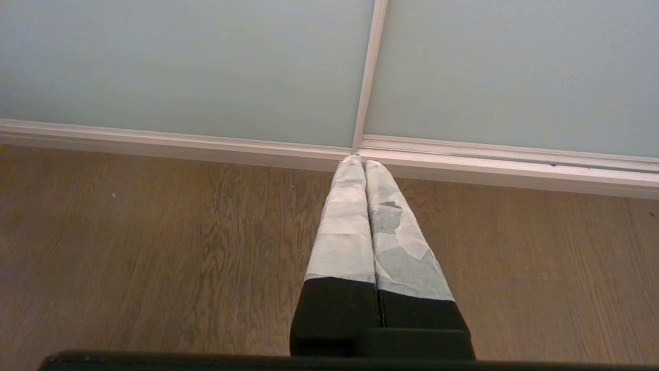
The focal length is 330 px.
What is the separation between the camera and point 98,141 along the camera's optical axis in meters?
0.764

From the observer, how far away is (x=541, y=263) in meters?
0.731

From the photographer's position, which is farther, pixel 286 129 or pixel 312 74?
pixel 286 129

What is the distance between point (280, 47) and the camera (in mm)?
491

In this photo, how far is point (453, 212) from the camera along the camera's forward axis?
0.768 m

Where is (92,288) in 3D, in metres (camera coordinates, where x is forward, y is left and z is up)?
(0.664, 0.485, -0.205)

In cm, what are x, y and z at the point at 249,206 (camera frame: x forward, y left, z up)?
(75.4, 18.7, -4.4)

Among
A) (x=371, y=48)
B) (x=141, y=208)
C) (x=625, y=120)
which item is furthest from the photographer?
(x=141, y=208)

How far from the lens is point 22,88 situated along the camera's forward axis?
62.6 centimetres

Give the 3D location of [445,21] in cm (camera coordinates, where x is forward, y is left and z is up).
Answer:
(42.8, -14.8, 21.5)

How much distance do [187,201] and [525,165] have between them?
763 mm

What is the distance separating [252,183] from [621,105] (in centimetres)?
72.3

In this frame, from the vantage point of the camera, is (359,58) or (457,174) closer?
(359,58)

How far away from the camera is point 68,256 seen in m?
0.689

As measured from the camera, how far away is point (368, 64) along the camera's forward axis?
1.647ft

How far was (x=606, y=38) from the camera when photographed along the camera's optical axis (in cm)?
43.6

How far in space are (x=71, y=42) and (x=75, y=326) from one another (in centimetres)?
51.7

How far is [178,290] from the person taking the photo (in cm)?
67.1

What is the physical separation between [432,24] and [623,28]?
0.244 meters

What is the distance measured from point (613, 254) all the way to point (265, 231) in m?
0.792

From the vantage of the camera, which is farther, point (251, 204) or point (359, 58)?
point (251, 204)

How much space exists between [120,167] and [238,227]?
1.085 ft

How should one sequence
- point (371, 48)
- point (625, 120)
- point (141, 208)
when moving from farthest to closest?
point (141, 208) → point (625, 120) → point (371, 48)
